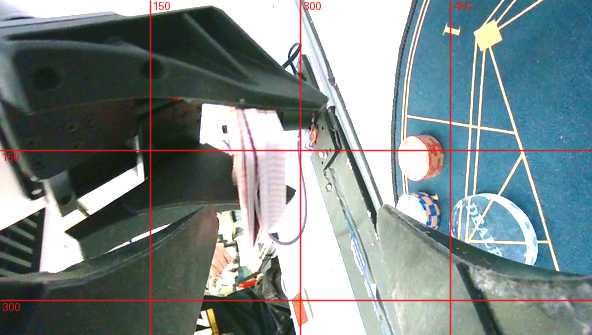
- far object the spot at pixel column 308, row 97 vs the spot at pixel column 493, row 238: spot at pixel column 493, row 238
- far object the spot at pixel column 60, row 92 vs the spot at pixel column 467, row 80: spot at pixel column 467, row 80
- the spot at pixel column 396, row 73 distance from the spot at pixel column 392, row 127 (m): 0.055
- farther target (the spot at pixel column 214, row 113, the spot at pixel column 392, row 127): spot at pixel column 214, row 113
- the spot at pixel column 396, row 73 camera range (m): 0.302
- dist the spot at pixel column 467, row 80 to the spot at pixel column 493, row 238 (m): 0.119
